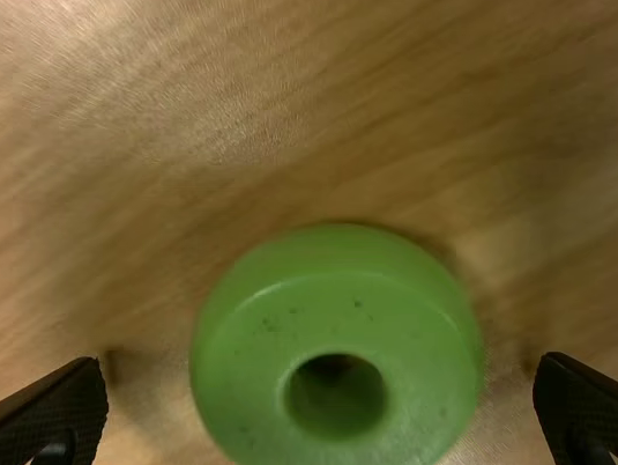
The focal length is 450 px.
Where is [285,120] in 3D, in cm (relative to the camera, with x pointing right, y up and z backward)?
(-0.4, 2.0, -7.9)

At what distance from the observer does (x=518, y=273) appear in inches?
3.51

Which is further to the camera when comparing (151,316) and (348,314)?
(151,316)

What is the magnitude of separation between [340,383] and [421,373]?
0.060 feet

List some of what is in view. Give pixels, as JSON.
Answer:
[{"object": "light green ring", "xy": [339, 348]}]

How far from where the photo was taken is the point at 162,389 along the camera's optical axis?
0.100 m

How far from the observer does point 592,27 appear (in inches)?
2.87

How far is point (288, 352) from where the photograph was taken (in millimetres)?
73

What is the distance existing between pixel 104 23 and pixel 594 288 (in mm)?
104

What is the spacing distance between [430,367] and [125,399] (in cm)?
6.9

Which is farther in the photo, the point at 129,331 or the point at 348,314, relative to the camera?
the point at 129,331

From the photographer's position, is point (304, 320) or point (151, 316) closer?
point (304, 320)

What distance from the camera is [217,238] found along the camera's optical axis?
3.43 inches

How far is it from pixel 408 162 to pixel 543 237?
0.031 m

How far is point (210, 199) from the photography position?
0.084 metres

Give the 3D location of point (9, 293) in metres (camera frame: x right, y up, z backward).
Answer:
(-0.061, -0.012, -0.092)

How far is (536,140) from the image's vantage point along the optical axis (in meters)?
0.080

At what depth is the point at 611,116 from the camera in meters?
0.078
